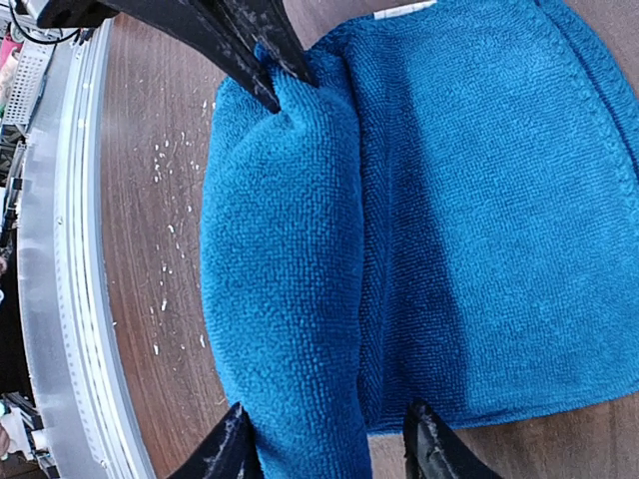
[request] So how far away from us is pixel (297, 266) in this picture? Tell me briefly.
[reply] I'd say 8.0 cm.
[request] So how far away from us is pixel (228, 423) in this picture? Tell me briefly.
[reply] I'd say 7.5 cm.
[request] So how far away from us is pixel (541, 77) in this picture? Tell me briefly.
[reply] I'd say 8.2 cm.
